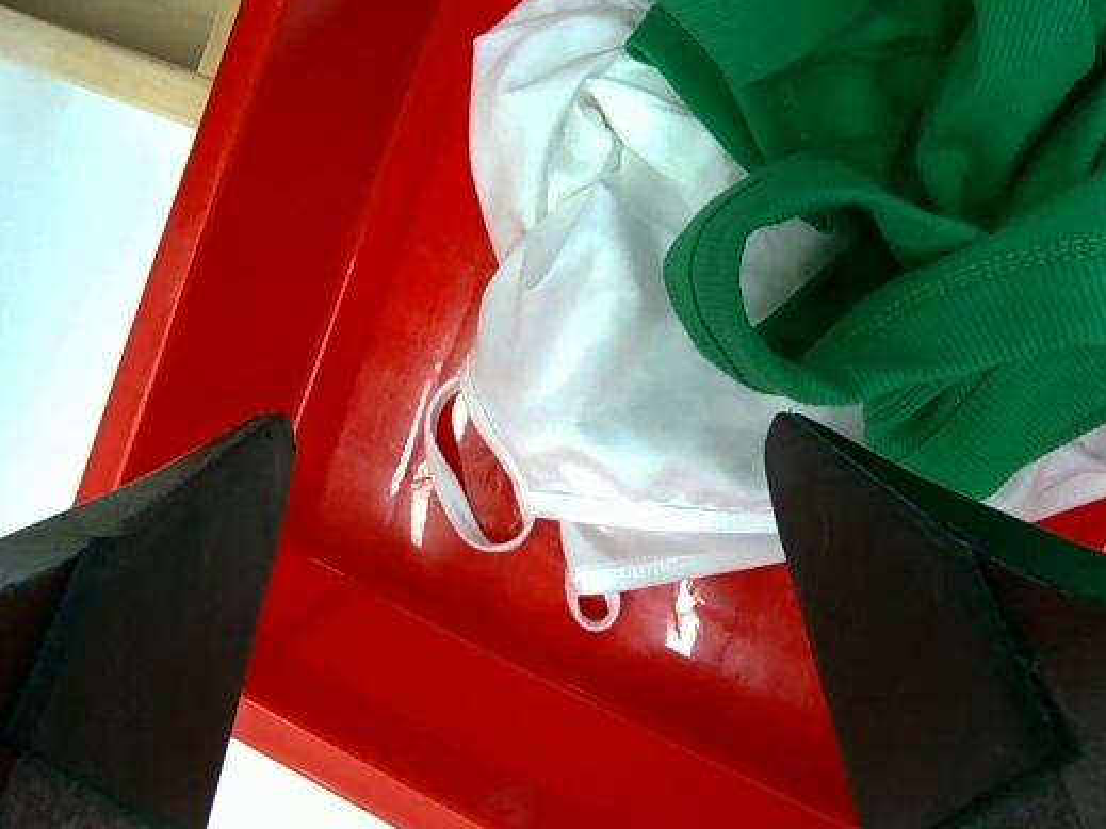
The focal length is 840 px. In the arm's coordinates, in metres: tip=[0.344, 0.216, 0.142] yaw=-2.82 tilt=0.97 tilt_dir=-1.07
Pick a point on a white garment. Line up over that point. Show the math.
White garment: at (593, 361)
Going straight down, the gripper lands at: (612, 417)
Error right in the image ≈ -0.004 m
Error up in the image ≈ 0.016 m
Image right, in the arm's axes = (cos(yaw), sin(yaw)) = (cos(-2.82), sin(-2.82)) = (-0.949, -0.316)
Image up, in the arm's axes = (-sin(yaw), cos(yaw)) = (0.316, -0.949)
Move = error right × image right + error up × image up = -0.004 × (-0.949, -0.316) + 0.016 × (0.316, -0.949) = (0.009, -0.014) m
Target = tip + move = (0.344, 0.216) + (0.009, -0.014) = (0.353, 0.202) m
Distance to move = √(0.009² + (-0.014)²) = 0.017 m
Lined up to begin with (within 0.02 m)? 0.017 < 0.02, so yes
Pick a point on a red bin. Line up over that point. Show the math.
Red bin: at (273, 233)
Going straight down, the gripper lands at: (612, 417)
Error right in the image ≈ -0.100 m
Error up in the image ≈ 0.057 m
Image right, in the arm's axes = (cos(yaw), sin(yaw)) = (cos(-2.82), sin(-2.82)) = (-0.949, -0.316)
Image up, in the arm's axes = (-sin(yaw), cos(yaw)) = (0.316, -0.949)
Move = error right × image right + error up × image up = -0.100 × (-0.949, -0.316) + 0.057 × (0.316, -0.949) = (0.113, -0.022) m
Target = tip + move = (0.344, 0.216) + (0.113, -0.022) = (0.457, 0.194) m
Distance to move = √(0.113² + (-0.022)²) = 0.115 m
Lined up to begin with (within 0.02 m)? 0.115 ≥ 0.02, so no
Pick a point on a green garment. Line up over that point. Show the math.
Green garment: at (913, 84)
Going straight down, the gripper lands at: (612, 417)
Error right in the image ≈ 0.082 m
Error up in the image ≈ 0.089 m
Image right, in the arm's axes = (cos(yaw), sin(yaw)) = (cos(-2.82), sin(-2.82)) = (-0.949, -0.316)
Image up, in the arm's axes = (-sin(yaw), cos(yaw)) = (0.316, -0.949)
Move = error right × image right + error up × image up = 0.082 × (-0.949, -0.316) + 0.089 × (0.316, -0.949) = (-0.050, -0.110) m
Target = tip + move = (0.344, 0.216) + (-0.050, -0.110) = (0.294, 0.106) m
Distance to move = √((-0.050)² + (-0.110)²) = 0.121 m
Lined up to begin with (within 0.02 m)? 0.121 ≥ 0.02, so no
